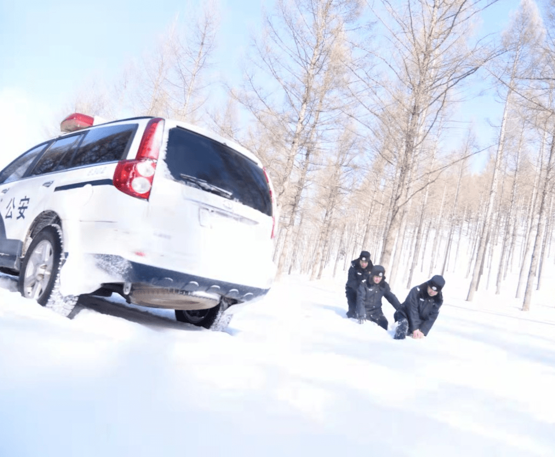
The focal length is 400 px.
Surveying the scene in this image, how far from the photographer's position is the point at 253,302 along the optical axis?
135 inches

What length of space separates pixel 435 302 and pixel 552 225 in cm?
3768

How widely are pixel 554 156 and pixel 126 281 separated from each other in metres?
18.2

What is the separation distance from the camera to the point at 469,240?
5016 cm

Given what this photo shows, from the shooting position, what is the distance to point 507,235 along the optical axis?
94.0 feet

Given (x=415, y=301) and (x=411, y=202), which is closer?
(x=415, y=301)

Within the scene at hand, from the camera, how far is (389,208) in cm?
1127

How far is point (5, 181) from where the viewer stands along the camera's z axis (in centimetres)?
423

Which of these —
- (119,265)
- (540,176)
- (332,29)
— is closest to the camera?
(119,265)

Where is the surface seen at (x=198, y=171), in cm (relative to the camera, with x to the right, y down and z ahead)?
(-57, -42, 293)

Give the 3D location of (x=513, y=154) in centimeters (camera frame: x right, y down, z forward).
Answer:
(1387, -433, 2362)

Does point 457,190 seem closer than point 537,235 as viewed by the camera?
No

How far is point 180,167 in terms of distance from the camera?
9.30 ft

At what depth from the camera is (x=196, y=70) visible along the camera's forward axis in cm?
1786

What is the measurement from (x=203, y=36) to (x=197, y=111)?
126 inches

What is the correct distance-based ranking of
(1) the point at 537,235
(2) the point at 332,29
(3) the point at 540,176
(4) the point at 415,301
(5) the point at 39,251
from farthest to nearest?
(3) the point at 540,176, (1) the point at 537,235, (2) the point at 332,29, (4) the point at 415,301, (5) the point at 39,251

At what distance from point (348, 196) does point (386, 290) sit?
46.3 feet

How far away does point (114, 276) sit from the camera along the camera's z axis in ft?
8.72

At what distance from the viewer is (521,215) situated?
42500mm

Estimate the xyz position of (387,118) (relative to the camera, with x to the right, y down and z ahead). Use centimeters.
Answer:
(253, -252, 923)

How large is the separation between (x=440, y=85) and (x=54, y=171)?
775 centimetres

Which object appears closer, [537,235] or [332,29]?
[332,29]

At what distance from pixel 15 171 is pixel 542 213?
17.7m
